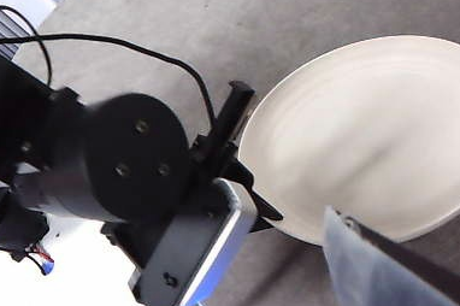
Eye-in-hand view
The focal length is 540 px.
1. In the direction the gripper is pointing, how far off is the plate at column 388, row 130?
294 mm
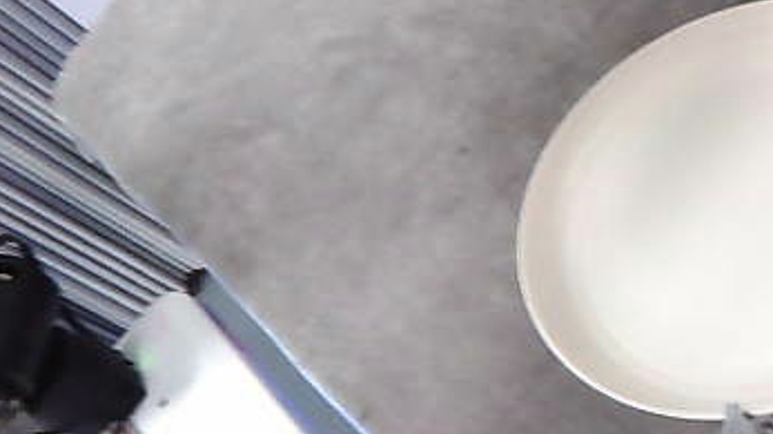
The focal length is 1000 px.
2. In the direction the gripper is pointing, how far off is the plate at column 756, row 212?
296 mm
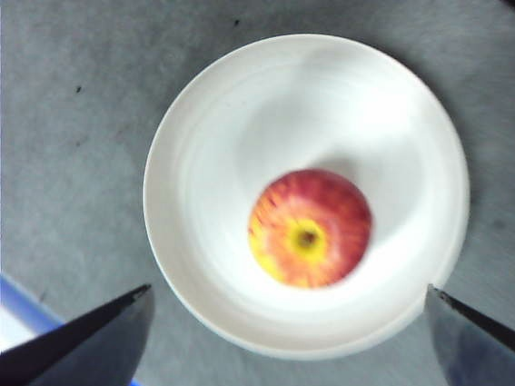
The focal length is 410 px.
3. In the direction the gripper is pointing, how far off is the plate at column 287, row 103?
160 mm
